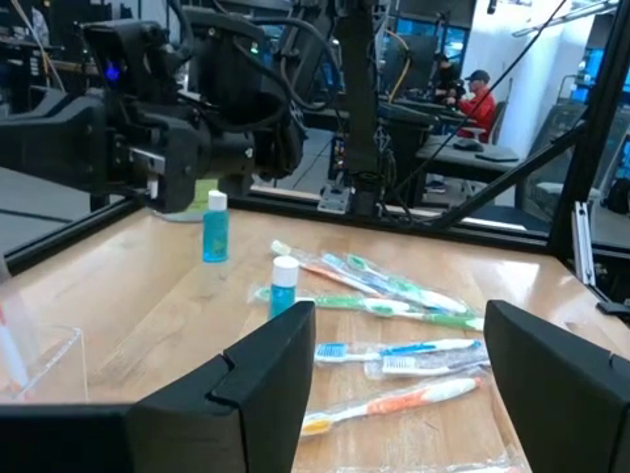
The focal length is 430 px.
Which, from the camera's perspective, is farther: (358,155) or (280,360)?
(358,155)

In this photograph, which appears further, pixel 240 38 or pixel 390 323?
pixel 390 323

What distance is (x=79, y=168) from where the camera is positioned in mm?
283

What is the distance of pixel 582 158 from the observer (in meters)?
0.665

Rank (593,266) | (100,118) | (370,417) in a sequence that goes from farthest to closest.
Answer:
(593,266)
(370,417)
(100,118)

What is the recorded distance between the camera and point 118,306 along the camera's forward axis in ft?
1.462

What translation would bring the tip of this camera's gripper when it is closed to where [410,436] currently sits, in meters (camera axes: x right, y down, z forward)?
(0.050, 0.131, 0.204)

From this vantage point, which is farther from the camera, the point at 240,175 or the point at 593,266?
the point at 593,266

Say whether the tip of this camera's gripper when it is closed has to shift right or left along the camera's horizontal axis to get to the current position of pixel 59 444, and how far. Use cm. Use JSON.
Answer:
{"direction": "left", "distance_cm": 4.4}

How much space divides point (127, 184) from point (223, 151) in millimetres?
86

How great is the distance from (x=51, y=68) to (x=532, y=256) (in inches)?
172.70

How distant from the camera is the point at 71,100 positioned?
11.72 inches

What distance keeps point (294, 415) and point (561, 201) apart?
0.759 m

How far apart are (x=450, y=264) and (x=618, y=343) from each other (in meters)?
0.244

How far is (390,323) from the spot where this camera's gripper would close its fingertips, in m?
0.365

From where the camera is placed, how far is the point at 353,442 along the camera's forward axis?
0.303m

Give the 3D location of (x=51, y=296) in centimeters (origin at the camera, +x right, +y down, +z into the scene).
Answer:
(-26.1, 6.0, 45.2)

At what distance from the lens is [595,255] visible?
70.3 centimetres

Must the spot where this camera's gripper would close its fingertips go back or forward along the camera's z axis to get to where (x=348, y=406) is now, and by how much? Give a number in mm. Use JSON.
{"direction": "forward", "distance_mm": 228}

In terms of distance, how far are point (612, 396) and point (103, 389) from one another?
35.7 centimetres

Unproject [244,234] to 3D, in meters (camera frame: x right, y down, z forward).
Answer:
(-0.104, -0.003, 0.662)

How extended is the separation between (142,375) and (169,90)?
0.222 meters

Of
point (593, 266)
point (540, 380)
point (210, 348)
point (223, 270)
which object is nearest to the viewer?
point (540, 380)

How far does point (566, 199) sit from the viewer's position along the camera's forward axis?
2.275 ft

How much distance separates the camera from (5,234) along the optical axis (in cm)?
252.9

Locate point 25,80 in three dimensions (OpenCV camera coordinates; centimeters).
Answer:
(-250.6, -135.7, 397.7)

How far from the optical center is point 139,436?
0.040 meters
